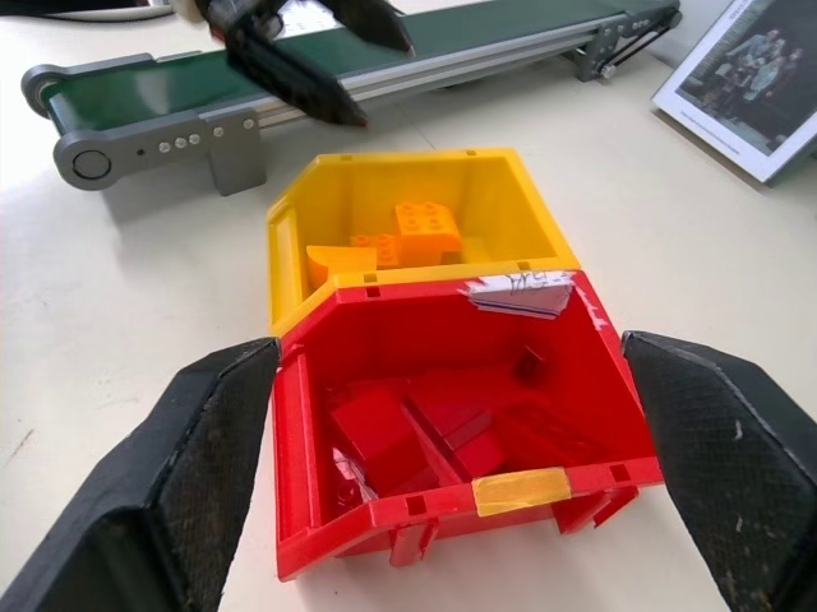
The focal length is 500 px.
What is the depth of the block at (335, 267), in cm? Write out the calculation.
Physical span ~ 4.4 cm
Edge pixels: (309, 267), (375, 267)
Span in the image = 375 - 309 = 66 px
Distance = focal length * physical span / span in the image = 500 * 4.4 / 66 = 33.3 cm
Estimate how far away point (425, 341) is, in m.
0.286
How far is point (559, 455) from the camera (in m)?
0.238
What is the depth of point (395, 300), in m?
0.256
